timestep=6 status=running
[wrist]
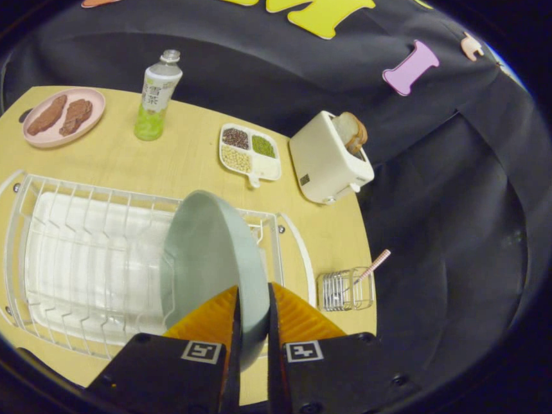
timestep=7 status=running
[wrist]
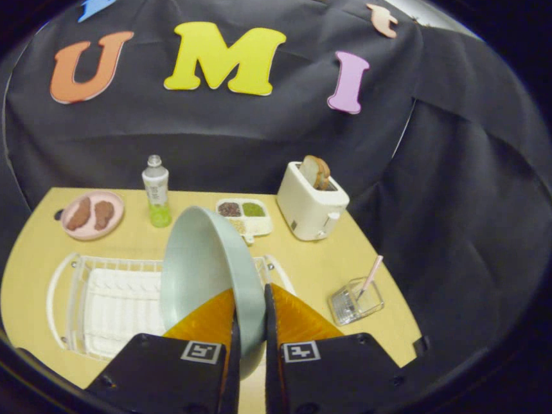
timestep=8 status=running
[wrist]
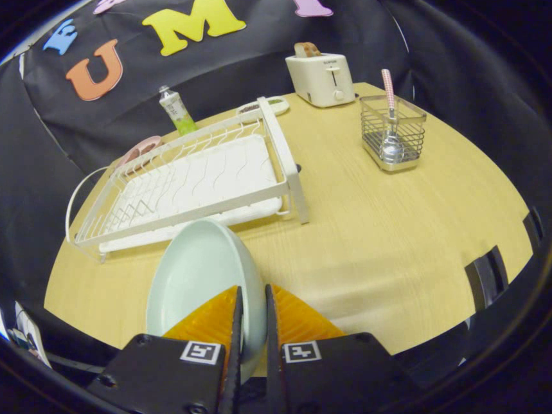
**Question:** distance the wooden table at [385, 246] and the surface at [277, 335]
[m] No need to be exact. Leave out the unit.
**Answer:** 0.17

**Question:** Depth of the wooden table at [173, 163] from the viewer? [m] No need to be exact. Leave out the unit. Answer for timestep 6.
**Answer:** 0.37

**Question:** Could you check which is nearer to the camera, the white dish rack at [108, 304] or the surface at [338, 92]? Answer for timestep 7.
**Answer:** white dish rack at [108, 304]

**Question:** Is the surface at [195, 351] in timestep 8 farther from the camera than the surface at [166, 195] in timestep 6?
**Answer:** Nope

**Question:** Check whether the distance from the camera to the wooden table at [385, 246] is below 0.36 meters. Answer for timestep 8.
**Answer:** Yep

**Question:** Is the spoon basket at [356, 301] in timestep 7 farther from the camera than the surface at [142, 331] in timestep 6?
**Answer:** Yep

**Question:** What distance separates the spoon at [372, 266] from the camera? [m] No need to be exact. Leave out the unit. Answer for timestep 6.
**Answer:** 0.36

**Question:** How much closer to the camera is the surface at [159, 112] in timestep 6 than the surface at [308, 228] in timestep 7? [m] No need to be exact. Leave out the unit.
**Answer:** 0.27

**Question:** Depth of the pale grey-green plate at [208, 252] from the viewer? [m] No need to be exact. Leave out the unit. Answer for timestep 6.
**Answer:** 0.22

